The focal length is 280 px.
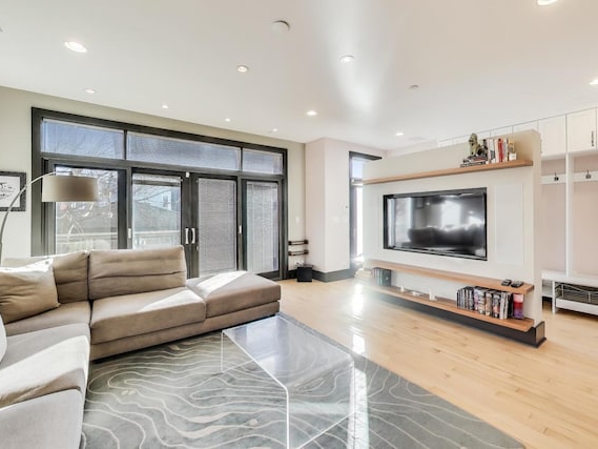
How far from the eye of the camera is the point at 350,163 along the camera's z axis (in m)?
5.90

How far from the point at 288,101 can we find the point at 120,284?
293 centimetres

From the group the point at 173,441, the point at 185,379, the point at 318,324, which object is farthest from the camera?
the point at 318,324

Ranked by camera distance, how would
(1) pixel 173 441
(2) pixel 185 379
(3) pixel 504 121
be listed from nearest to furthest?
(1) pixel 173 441, (2) pixel 185 379, (3) pixel 504 121

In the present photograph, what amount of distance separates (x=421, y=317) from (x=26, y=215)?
5.01 meters

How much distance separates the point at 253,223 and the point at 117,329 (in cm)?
311

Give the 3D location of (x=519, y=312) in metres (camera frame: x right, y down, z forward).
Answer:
(2.29, 0.91, 2.94)

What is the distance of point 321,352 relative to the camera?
85.6 inches

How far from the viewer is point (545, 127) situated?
13.3 ft

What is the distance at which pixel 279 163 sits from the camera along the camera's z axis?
5569 millimetres

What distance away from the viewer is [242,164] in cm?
506

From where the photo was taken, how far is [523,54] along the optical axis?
8.49 feet

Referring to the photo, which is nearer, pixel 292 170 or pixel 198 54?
pixel 198 54

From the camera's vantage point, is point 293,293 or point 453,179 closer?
point 453,179

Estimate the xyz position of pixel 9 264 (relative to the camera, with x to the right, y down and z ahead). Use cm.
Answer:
(-264, 36, 253)

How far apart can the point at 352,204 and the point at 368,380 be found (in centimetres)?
414

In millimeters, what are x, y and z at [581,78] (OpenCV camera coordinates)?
(2997, -1549, 3020)

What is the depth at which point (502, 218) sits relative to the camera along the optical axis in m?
3.16

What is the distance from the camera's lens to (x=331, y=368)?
1950 millimetres

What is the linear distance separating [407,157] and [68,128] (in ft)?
15.1

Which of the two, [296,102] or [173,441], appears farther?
[296,102]

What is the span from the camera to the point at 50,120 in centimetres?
352

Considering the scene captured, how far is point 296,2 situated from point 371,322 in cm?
322
